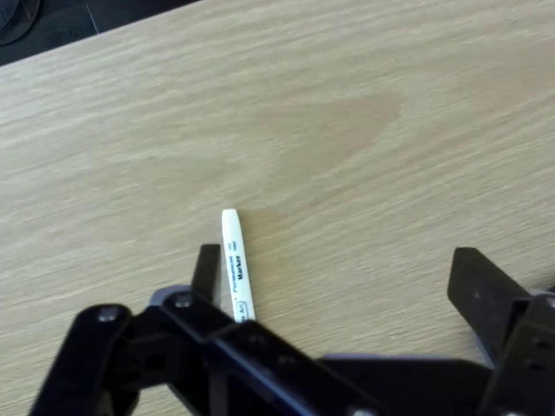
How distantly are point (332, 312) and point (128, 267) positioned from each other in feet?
0.418

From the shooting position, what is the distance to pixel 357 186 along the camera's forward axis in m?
0.252

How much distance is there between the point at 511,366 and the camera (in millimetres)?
86

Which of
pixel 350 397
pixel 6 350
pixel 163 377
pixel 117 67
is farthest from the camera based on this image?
pixel 6 350

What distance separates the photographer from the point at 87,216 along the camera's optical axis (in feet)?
0.809

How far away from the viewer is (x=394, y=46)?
0.241 metres

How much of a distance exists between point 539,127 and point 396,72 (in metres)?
0.090

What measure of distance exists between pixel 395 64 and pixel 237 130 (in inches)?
3.80

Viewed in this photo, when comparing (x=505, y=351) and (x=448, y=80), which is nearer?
(x=505, y=351)

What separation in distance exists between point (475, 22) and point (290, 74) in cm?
10.7

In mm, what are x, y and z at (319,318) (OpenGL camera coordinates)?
(26, -68, -263)

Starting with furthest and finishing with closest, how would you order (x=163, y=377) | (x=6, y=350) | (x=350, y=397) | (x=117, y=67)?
1. (x=6, y=350)
2. (x=117, y=67)
3. (x=163, y=377)
4. (x=350, y=397)

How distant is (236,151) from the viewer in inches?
9.65

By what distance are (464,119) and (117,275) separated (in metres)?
0.224

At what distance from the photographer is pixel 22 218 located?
9.64 inches

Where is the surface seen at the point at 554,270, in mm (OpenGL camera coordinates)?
(169, -38, -266)

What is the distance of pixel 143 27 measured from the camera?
0.233 m

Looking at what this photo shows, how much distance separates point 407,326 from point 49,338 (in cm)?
22.2

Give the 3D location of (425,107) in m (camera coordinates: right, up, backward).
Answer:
(0.085, 0.058, -0.247)

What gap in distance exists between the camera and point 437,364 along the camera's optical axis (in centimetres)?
9.6

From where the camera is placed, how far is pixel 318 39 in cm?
23.8
